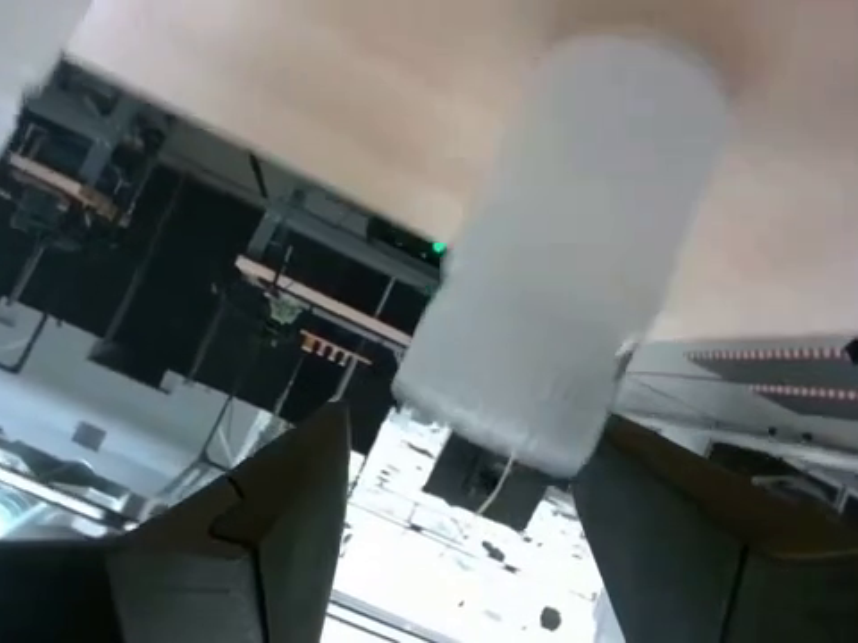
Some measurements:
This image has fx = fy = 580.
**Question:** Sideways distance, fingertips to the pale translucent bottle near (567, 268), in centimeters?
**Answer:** 1.3 cm right, more or less.

